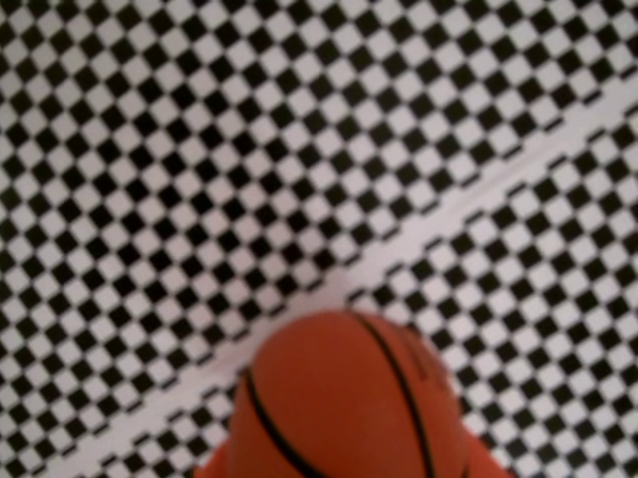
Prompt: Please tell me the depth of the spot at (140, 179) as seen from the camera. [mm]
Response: 92

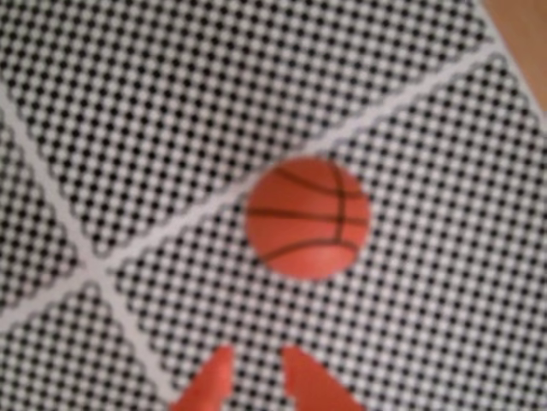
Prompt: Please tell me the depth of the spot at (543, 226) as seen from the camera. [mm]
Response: 175

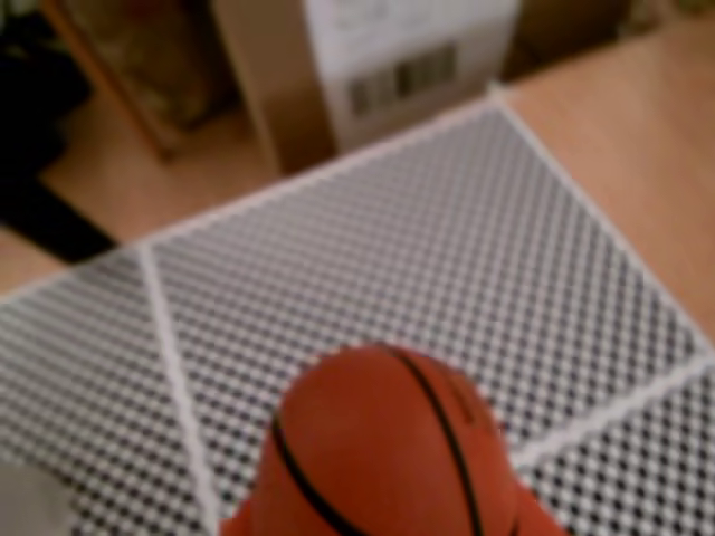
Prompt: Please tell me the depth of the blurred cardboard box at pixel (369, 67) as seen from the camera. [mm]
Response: 330

